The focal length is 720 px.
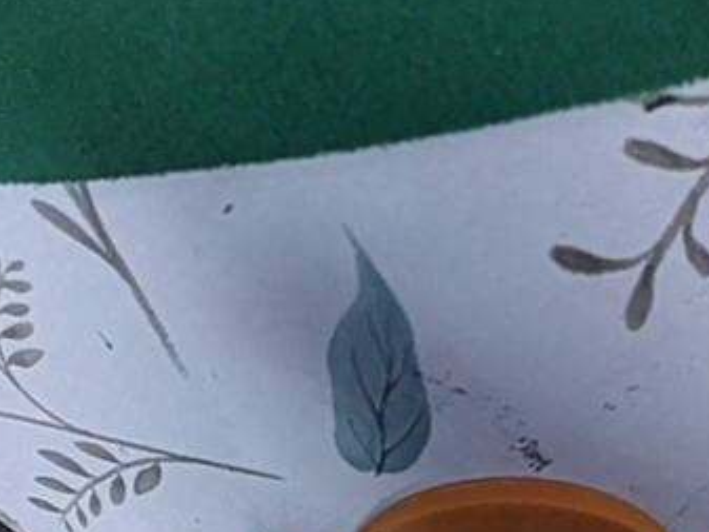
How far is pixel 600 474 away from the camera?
3.12 inches

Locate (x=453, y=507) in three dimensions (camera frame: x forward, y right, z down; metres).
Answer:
(0.083, 0.011, 0.029)

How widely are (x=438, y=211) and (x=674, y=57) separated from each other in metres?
0.03

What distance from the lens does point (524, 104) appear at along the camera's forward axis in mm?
60

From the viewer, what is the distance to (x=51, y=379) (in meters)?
0.09

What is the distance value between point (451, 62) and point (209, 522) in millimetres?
72

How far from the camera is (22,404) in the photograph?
0.312ft

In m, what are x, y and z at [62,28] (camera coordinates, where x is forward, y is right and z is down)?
(0.066, -0.030, -0.023)

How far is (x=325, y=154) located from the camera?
0.07 m

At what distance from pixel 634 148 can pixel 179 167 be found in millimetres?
44

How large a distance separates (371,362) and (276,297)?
1.2 cm

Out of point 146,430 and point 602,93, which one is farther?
point 146,430

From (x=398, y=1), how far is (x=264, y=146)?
0.02 meters

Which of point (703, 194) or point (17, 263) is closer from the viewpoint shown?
point (703, 194)

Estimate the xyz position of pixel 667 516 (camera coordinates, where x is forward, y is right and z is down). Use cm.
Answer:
(8.1, 3.9, 3.2)

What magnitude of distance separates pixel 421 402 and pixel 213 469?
32 millimetres

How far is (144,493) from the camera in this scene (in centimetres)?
9.8

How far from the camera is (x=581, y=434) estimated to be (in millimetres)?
77

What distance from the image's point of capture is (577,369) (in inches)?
2.87

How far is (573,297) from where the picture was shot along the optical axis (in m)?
0.07
